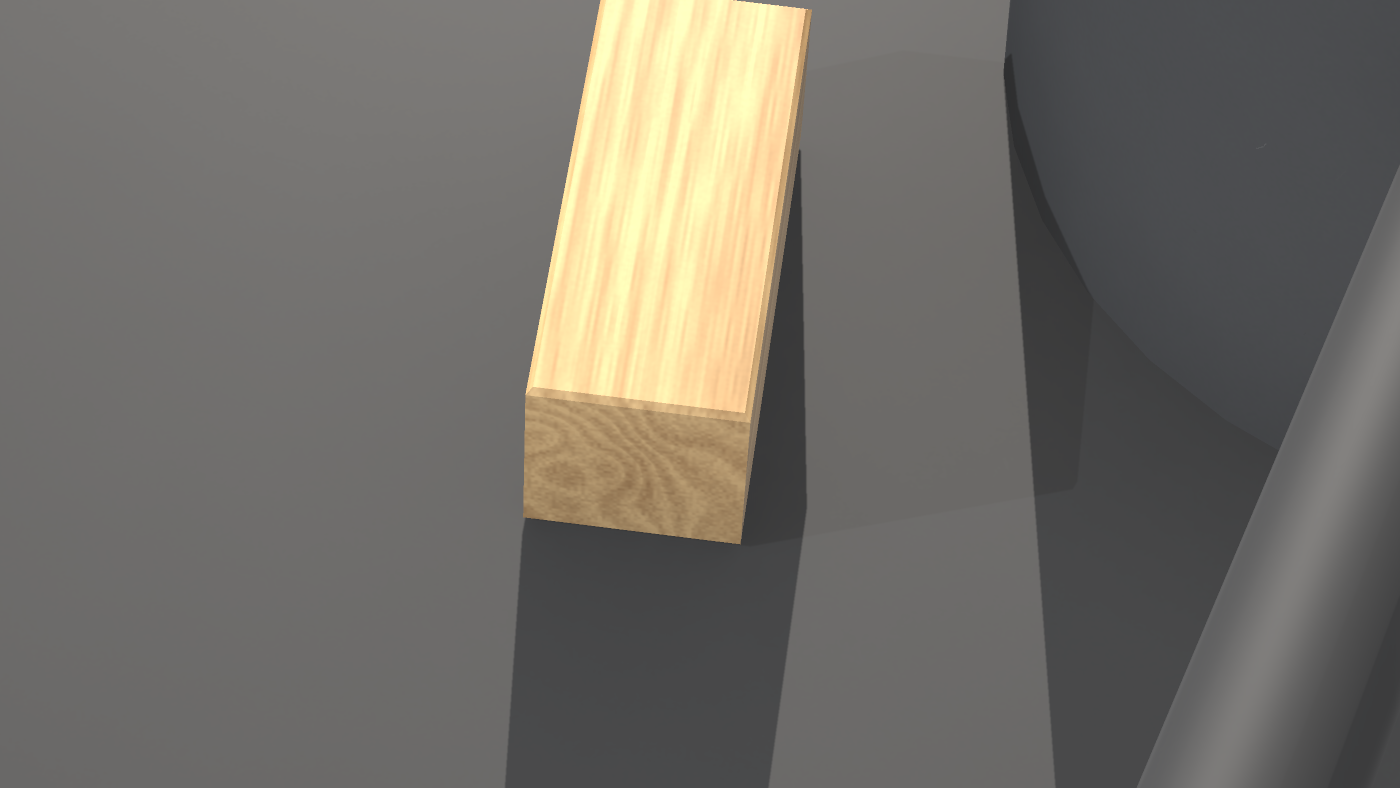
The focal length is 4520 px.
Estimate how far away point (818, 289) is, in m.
0.64
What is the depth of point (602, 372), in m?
0.59
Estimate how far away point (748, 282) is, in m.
0.60
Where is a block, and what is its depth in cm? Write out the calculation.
Location: (666, 268)
Edges: (554, 246), (779, 280)
Size in pixels = √((779 − 554)² + (280 − 246)²) = 228 px
True size ≈ 3.0 cm
Distance = focal length × true size / size in pixels = 4520 × 3.0 / 228 = 59.5 cm
